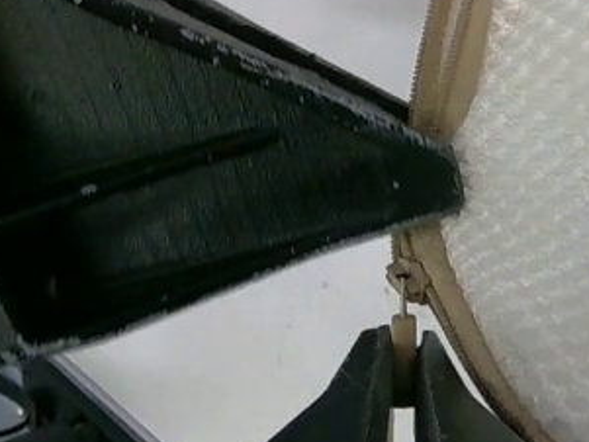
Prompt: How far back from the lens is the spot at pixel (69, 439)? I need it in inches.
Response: around 20.4 inches

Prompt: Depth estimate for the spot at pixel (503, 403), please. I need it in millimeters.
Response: around 125 millimeters

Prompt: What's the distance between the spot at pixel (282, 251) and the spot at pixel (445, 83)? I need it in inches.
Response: around 1.7 inches

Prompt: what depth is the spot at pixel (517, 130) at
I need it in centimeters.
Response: around 12.3 centimeters

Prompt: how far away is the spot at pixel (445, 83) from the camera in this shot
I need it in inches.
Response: around 5.4 inches

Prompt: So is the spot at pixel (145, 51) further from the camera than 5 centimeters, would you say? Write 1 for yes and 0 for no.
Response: 1

